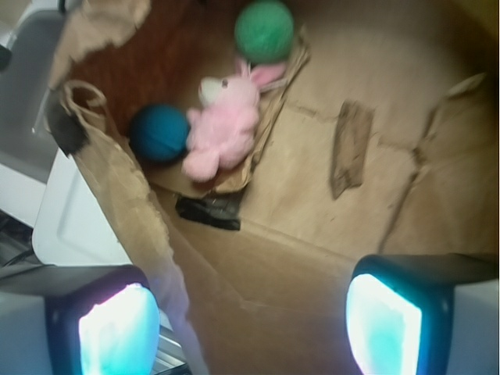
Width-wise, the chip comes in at 0.021 meters.
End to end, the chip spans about 0.061 meters.
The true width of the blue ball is 0.038 meters.
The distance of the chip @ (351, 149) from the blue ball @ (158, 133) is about 0.124 meters.
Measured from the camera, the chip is 0.163 meters away.
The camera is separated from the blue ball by 0.165 meters.
